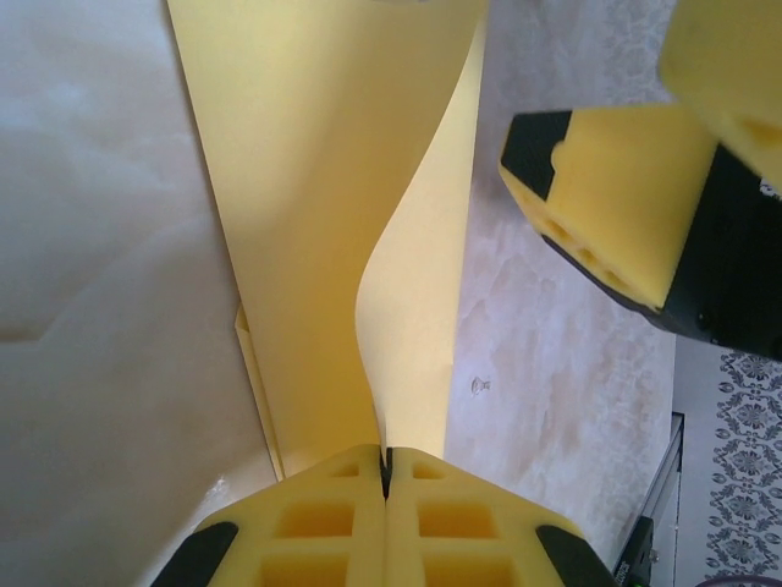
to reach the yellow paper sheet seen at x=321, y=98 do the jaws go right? nope
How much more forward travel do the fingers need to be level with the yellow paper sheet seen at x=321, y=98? Around 1.6 in forward.
